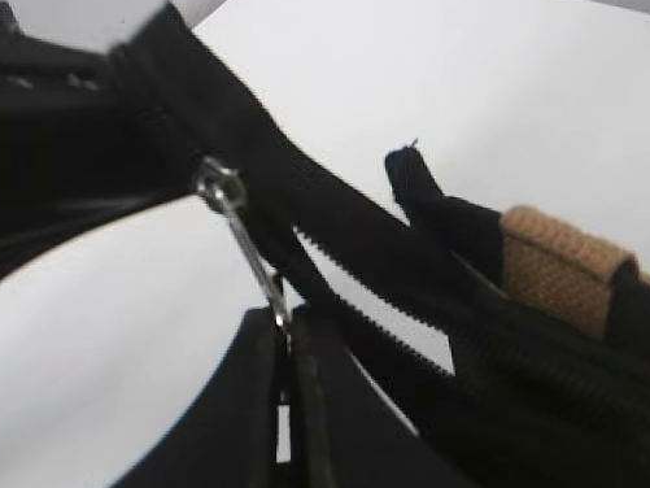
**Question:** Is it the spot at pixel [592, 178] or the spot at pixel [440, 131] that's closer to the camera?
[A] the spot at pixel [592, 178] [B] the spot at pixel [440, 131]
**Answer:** A

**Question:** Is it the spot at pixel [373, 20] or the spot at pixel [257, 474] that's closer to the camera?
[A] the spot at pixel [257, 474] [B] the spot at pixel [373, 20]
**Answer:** A

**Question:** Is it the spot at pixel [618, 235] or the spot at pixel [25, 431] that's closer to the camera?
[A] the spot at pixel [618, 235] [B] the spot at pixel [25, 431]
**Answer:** A

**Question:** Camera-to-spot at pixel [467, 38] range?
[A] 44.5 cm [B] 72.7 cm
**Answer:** A

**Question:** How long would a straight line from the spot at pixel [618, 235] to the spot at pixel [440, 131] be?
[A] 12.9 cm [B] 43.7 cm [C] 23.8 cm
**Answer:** A

